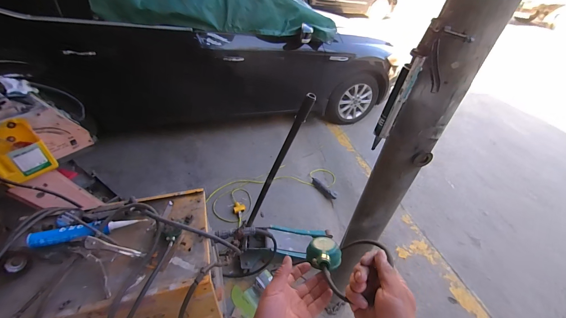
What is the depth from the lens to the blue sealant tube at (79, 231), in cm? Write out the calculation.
Edges: (25, 242), (146, 219)
True span across the line of sight ≈ 39.8 cm
Apparent span = √((146 - 25)² + (242 - 219)²) = 123 px
Focal length ≈ 250 px
Distance from the camera = focal length × true span / apparent span = 250 × 39.8 / 123 = 80.9 cm
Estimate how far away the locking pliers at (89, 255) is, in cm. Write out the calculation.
Edges: (70, 248), (144, 254)
True span across the line of sight ≈ 22.4 cm
Apparent span = √((144 - 70)² + (254 - 248)²) = 74 px
Distance from the camera = focal length × true span / apparent span = 250 × 22.4 / 74 = 75.7 cm
